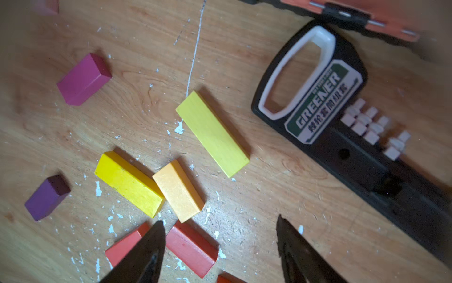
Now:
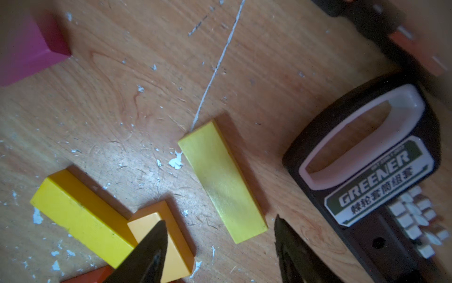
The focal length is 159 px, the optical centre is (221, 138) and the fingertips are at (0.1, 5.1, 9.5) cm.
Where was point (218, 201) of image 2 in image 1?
[210, 146]
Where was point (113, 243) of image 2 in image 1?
[145, 194]
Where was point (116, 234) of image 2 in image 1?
[146, 186]
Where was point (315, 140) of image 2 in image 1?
[263, 83]
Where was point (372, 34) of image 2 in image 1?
[280, 5]
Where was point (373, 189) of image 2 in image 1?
[321, 108]
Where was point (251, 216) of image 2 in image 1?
[234, 151]
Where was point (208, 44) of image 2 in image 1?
[186, 46]
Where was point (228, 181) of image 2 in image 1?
[212, 127]
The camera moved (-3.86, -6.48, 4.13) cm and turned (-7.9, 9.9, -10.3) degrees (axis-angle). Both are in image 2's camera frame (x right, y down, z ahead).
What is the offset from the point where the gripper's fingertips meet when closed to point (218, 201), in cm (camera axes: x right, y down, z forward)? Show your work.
Same point in image 1: (210, 146)
Lens distortion: small
Without the rotation = (210, 146) rotated by (7.9, -9.9, 10.3) degrees = (182, 119)
Shift in y = 119 - 201 = -82 px
Pixels from centre = 119 - 138 = -19 px
Depth = (focal length · move down - pixels from centre · move ahead) / shift = (159 · (-6.48) - (-19) · 4.13) / (-82) = (-1030.32 - (-78.47)) / (-82) = -951.85 / (-82) = 11.6 cm
Right of the camera ≈ -0.2 cm
Down from the camera ≈ 4.3 cm
From the fingertips = (right, down, depth) - fingertips = (-0.2, 4.3, 11.6) - (0.1, 5.1, 9.5) = (-0.3, -0.8, 2.1) cm
Between the fingers? no
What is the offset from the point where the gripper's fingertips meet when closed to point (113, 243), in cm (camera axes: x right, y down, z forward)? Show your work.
Same point in image 1: (145, 194)
Lens distortion: small
Without the rotation = (145, 194) rotated by (7.9, -9.9, 10.3) degrees = (103, 157)
Shift in y = 157 - 243 = -86 px
Pixels from centre = 157 - 138 = 19 px
Depth = (focal length · move down - pixels from centre · move ahead) / shift = (159 · (-6.48) - 19 · 4.13) / (-86) = (-1030.32 - 78.47) / (-86) = -1108.79 / (-86) = 12.9 cm
Right of the camera ≈ -8.8 cm
Down from the camera ≈ 8.0 cm
From the fingertips = (right, down, depth) - fingertips = (-8.8, 8.0, 12.9) - (0.1, 5.1, 9.5) = (-8.9, 2.9, 3.4) cm
Between the fingers? no
